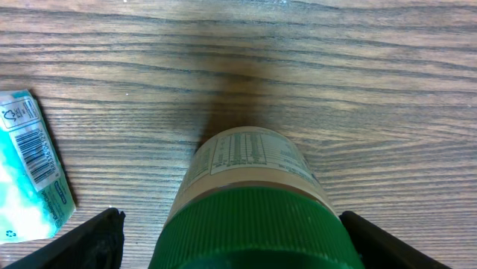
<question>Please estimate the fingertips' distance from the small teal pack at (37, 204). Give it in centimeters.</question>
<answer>~10 cm.</answer>
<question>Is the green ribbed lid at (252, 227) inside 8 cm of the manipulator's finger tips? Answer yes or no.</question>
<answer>Yes.</answer>
